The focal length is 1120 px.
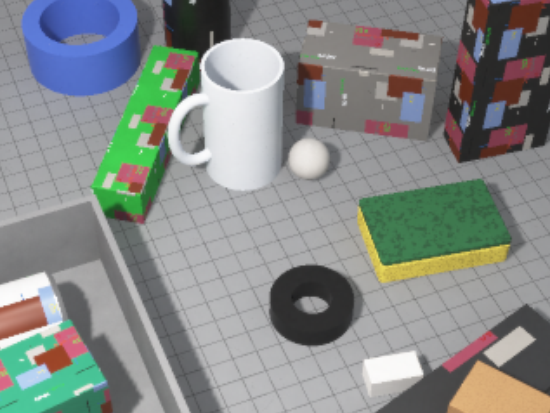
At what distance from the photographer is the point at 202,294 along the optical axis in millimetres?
913

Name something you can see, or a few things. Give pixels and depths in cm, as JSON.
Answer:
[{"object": "ball", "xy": [309, 158], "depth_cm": 97.4}]

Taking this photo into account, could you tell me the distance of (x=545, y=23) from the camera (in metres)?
0.92

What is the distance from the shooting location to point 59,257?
91.2 centimetres

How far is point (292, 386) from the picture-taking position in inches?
33.62

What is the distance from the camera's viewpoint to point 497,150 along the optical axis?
1.02 m

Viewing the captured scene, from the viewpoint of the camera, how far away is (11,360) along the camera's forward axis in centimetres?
77.9
